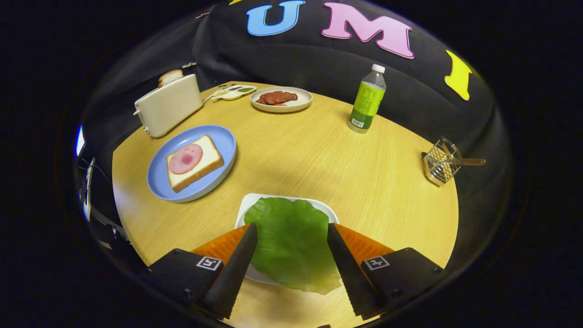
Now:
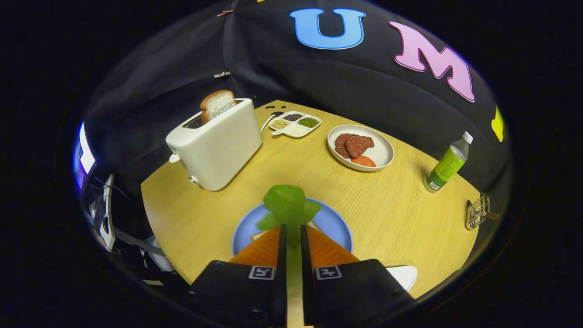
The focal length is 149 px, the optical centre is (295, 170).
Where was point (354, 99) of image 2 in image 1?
[289, 69]
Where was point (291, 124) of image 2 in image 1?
[230, 92]
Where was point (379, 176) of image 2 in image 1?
[292, 116]
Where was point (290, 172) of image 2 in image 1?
[215, 120]
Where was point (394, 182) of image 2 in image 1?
[308, 121]
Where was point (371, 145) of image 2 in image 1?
[294, 98]
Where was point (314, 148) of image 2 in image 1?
[241, 104]
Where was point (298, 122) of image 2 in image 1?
[236, 90]
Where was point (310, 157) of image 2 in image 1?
[234, 110]
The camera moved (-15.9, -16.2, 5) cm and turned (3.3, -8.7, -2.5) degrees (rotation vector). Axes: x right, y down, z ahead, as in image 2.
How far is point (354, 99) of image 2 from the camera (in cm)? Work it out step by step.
In image 1: (289, 69)
Lens distortion: too large to triangulate
Depth ~ 50.5 cm
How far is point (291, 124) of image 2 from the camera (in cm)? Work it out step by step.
In image 1: (230, 92)
Lens distortion: too large to triangulate
Depth ~ 48.8 cm
